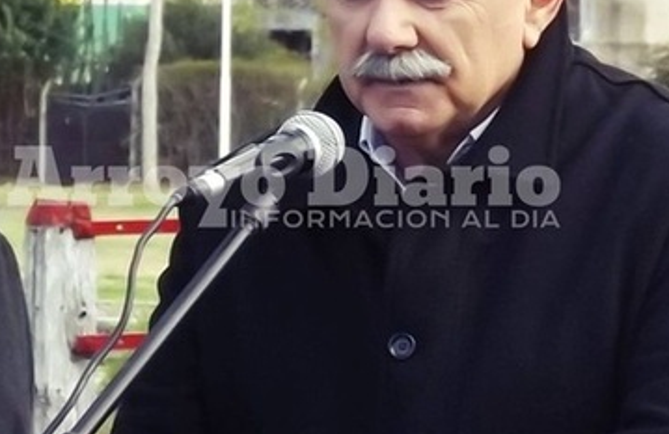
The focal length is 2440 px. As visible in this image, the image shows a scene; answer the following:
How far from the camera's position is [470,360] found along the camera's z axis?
290cm

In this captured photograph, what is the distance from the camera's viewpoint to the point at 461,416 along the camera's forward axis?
2.88m

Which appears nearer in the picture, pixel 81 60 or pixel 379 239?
pixel 379 239

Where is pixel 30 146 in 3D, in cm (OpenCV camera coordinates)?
(-609, -142, 4877)

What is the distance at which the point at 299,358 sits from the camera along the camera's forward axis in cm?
300

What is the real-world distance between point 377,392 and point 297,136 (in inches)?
12.9

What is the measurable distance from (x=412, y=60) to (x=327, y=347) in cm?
38

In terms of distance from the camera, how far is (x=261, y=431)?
3.01 m

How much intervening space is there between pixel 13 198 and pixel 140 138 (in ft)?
19.6

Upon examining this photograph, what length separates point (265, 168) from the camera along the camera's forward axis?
2.80m

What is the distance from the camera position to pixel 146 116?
1832 inches

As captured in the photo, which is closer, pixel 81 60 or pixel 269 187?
pixel 269 187

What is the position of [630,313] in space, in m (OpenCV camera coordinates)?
(0.35, 0.11, 2.87)

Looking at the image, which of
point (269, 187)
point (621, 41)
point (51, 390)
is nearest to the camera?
point (269, 187)

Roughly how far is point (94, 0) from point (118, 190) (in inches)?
770

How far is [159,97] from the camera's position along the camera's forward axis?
49.3m

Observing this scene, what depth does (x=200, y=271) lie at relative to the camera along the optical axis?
2.73 m

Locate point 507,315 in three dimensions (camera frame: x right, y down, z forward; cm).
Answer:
(20, 12, 290)

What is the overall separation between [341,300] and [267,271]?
115 mm

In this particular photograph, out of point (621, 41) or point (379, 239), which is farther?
point (621, 41)

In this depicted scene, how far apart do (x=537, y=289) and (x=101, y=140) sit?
155 ft

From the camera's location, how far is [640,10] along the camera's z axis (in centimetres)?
4851

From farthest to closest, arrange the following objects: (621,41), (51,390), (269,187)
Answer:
1. (621,41)
2. (51,390)
3. (269,187)
